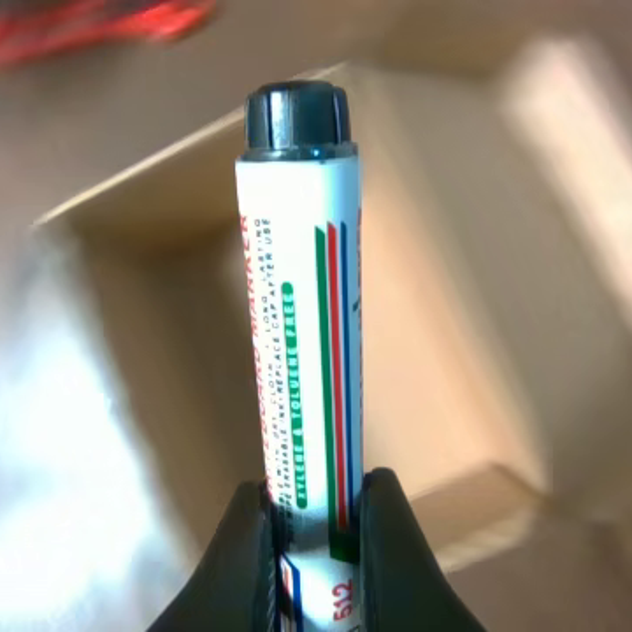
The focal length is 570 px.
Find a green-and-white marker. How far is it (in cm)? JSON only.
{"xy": [299, 164], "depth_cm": 6.5}
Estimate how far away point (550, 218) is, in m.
0.308
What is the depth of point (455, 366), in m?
0.307
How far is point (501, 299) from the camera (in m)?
0.308
